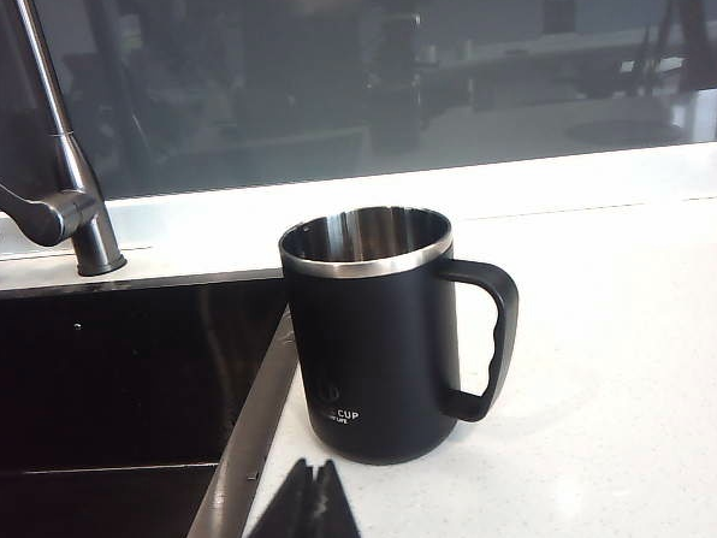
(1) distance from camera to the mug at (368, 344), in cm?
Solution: I'd say 24.1 centimeters.
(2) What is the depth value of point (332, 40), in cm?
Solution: Somewhere near 56.4 centimeters.
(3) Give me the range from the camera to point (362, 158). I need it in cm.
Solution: The camera is 61.0 centimeters from point (362, 158).
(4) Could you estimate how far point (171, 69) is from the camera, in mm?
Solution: Estimated at 587 millimeters.
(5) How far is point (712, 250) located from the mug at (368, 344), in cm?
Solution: ~37.5 centimeters
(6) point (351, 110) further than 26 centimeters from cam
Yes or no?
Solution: Yes
